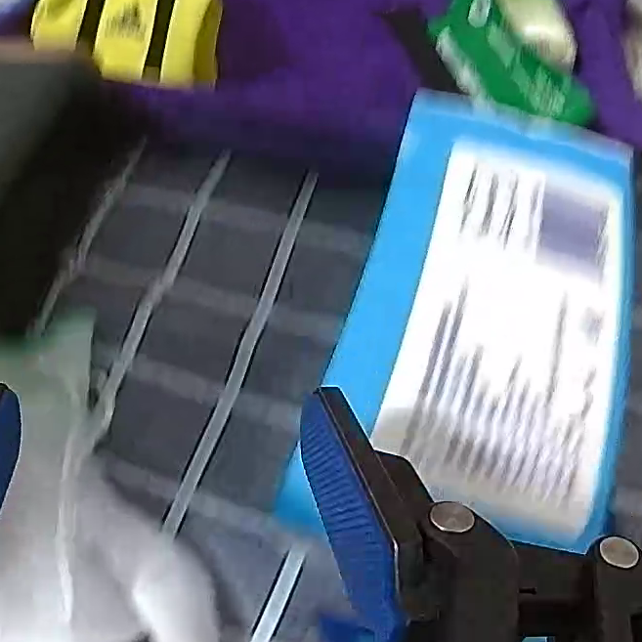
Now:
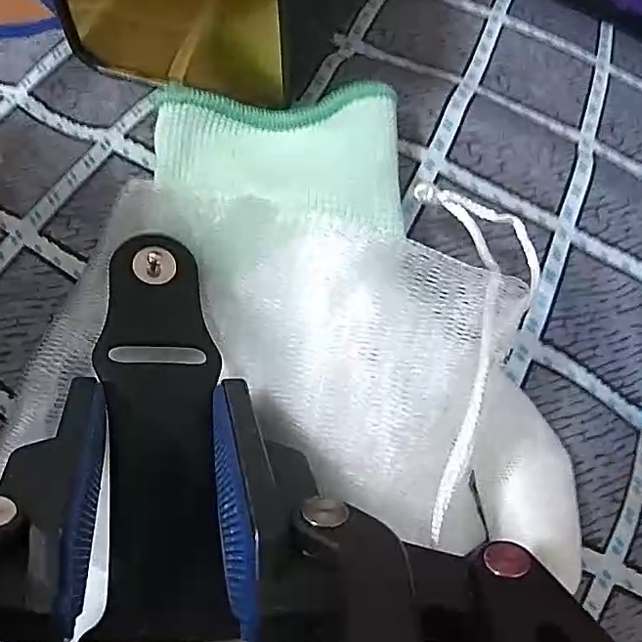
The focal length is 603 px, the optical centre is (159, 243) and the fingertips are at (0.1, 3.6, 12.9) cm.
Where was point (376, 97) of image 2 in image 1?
[72, 324]
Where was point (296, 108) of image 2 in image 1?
[24, 345]
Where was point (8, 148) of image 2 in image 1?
out of view
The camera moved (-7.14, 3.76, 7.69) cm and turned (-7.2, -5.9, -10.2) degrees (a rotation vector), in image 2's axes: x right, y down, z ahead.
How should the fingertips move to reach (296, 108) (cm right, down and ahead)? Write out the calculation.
In image 1: (24, 345)
Lens distortion: small
With the camera's turn undone = (24, 345) rotated by (7.2, 5.9, 10.2) degrees = (80, 248)
Parallax in x = 80 - 296 = -216 px
Pixels from centre = 80 - 159 = -79 px
Depth = (focal length · move right - pixels from centre · move ahead) / parallax = (603 · (-7.14) - (-79) · 7.69) / (-216) = (-4305.42 - (-607.51)) / (-216) = -3697.91 / (-216) = 17.1 cm
Right of the camera ≈ 4.0 cm
Down from the camera ≈ -4.0 cm
Offset = (right, down, depth) - fingertips = (4.0, -4.0, 17.1) - (0.1, 3.6, 12.9) = (3.9, -7.6, 4.2) cm
Would the fingertips close on that exact spot? no
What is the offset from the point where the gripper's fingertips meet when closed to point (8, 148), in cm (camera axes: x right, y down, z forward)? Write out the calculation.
In image 1: out of view, so can't triangulate
Estimated depth ≈ 18.4 cm
Right of the camera ≈ -4.8 cm
Down from the camera ≈ -3.0 cm
Offset = (right, down, depth) - fingertips = (-4.8, -3.0, 18.4) - (0.1, 3.6, 12.9) = (-4.9, -6.6, 5.5) cm
Would the fingertips close on that exact spot? no
